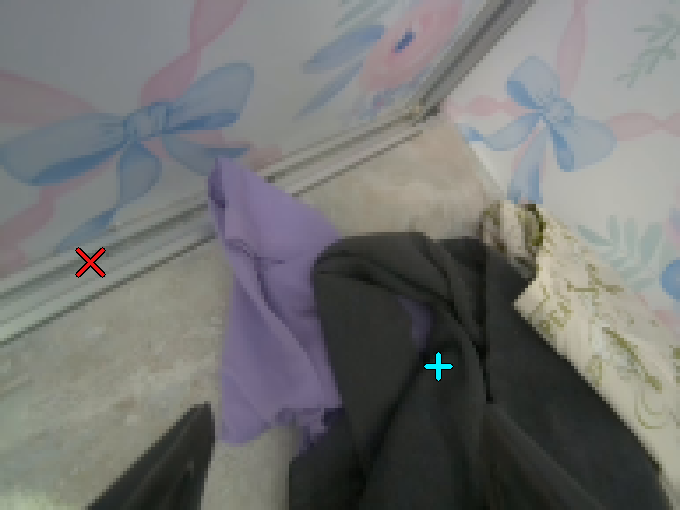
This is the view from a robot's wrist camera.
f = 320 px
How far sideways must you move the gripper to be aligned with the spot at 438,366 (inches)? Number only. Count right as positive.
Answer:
2.5
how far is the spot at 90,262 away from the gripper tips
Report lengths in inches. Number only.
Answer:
9.8
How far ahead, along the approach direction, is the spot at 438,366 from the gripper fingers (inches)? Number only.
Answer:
3.5
